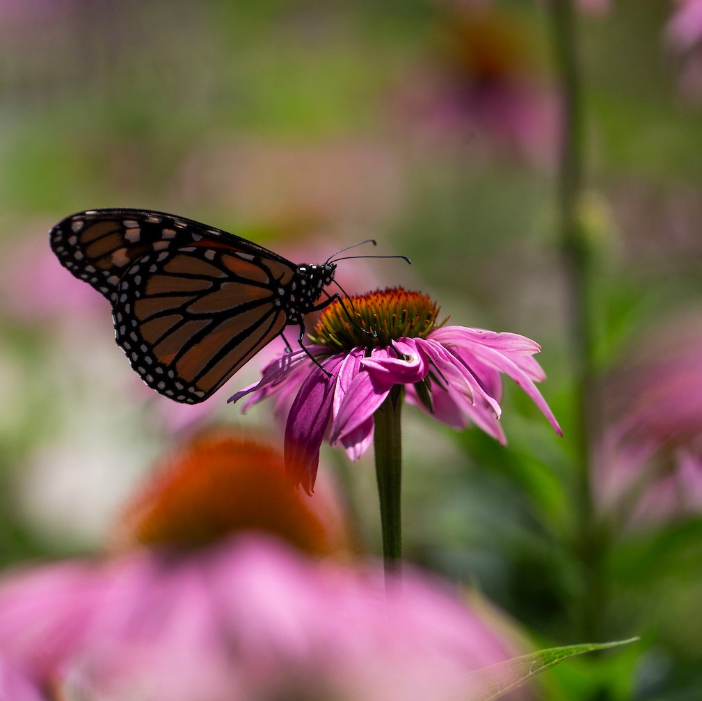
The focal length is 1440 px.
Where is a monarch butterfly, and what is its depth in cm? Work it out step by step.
Location: (186, 293)
Edges: (52, 247), (302, 332)
Size in the image = √((302 − 52)² + (332 − 247)²) = 264 px
True size ≈ 5.5 cm
Distance = focal length × true size ÷ size in the image = 1440 × 5.5 ÷ 264 = 30.0 cm
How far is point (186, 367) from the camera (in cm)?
29.0
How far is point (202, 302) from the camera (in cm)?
29.9
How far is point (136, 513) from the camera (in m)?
0.293
